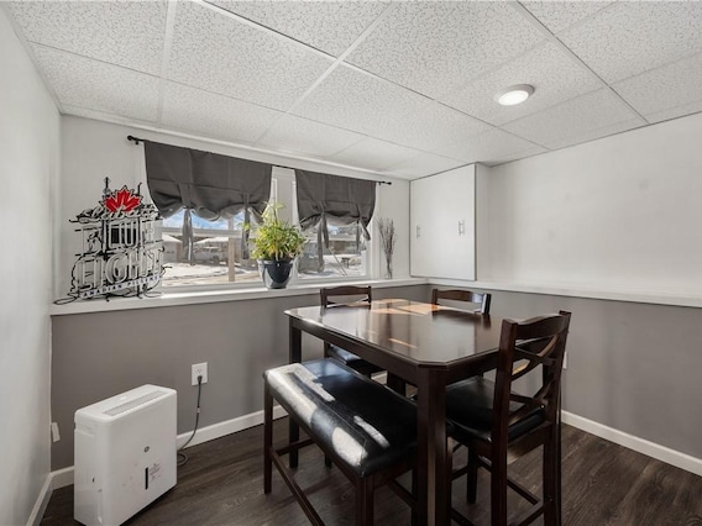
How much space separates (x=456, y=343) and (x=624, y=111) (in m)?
1.86

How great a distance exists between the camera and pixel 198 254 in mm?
2593

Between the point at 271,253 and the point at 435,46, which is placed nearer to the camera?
the point at 435,46

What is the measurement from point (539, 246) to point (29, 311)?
328cm

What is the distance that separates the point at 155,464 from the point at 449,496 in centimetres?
142

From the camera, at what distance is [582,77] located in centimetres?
156

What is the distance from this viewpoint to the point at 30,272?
1.53 meters

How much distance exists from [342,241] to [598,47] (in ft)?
7.88

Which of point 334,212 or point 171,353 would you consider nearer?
point 171,353

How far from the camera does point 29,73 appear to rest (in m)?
1.49

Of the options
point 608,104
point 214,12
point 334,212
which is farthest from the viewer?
point 334,212

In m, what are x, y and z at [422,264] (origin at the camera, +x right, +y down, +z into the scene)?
(0.78, 0.02, 3.54)

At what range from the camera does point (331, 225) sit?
3.21m

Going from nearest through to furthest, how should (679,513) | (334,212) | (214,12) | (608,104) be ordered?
(214,12), (679,513), (608,104), (334,212)

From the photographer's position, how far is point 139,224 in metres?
2.16

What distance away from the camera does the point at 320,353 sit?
2734 mm

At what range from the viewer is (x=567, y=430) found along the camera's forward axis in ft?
7.46

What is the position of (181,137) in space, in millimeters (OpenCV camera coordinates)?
(-1204, -894, 2422)

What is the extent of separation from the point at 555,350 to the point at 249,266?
2279 millimetres

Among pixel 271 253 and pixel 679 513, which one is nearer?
pixel 679 513

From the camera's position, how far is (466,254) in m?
3.06

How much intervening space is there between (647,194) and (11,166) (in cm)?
337

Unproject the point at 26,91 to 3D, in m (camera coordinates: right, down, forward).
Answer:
(-1.35, -0.72, 1.46)
